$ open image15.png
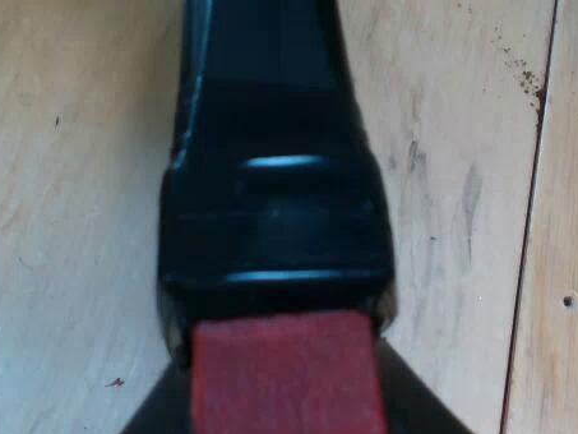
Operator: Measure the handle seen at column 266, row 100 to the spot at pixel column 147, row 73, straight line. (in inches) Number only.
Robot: 7.9
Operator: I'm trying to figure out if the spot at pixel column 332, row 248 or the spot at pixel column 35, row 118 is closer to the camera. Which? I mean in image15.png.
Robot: spot at pixel column 332, row 248
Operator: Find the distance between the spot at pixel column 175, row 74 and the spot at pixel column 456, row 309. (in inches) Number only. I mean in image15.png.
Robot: 5.4
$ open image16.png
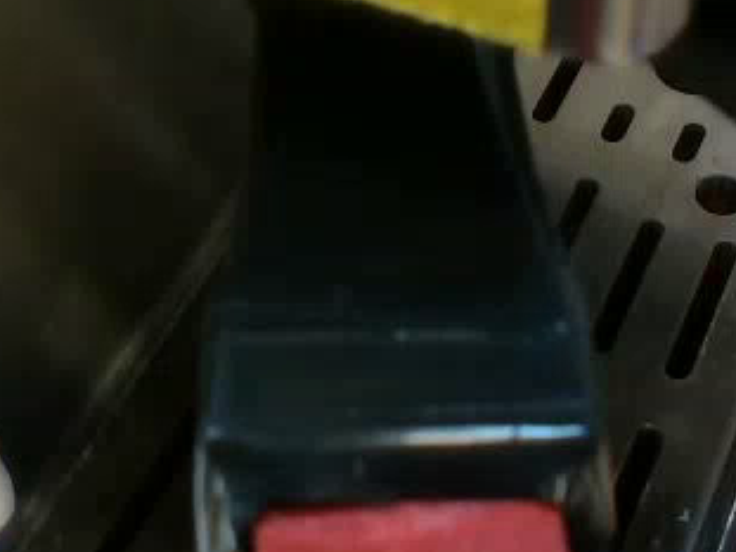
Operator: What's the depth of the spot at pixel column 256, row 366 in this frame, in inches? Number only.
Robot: 3.5
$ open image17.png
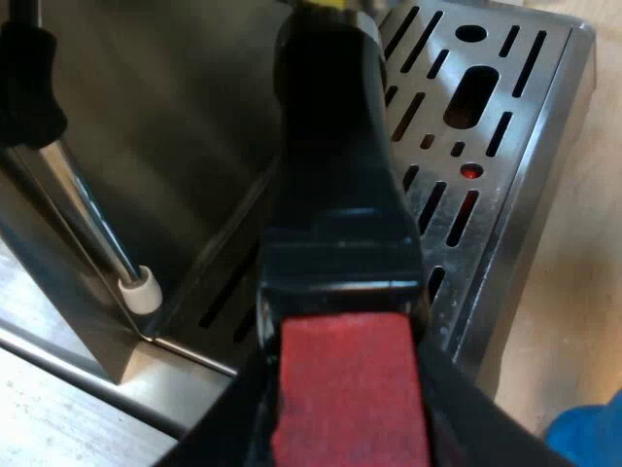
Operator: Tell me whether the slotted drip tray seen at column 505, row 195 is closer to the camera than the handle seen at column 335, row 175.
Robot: No.
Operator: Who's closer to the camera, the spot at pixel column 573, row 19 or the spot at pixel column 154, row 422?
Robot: spot at pixel column 154, row 422
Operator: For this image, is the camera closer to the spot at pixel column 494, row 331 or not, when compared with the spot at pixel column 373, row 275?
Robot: No.
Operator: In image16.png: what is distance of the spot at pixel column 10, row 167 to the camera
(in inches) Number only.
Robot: 8.8
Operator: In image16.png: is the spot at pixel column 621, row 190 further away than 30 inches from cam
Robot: No.
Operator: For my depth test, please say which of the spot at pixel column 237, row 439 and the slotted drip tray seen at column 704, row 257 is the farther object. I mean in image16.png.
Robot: slotted drip tray seen at column 704, row 257
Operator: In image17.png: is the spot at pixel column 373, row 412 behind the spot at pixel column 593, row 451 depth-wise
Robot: No.
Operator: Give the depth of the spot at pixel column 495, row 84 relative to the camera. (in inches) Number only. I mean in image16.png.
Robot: 4.4
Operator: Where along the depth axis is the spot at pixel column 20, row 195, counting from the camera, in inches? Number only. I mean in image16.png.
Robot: 9.0
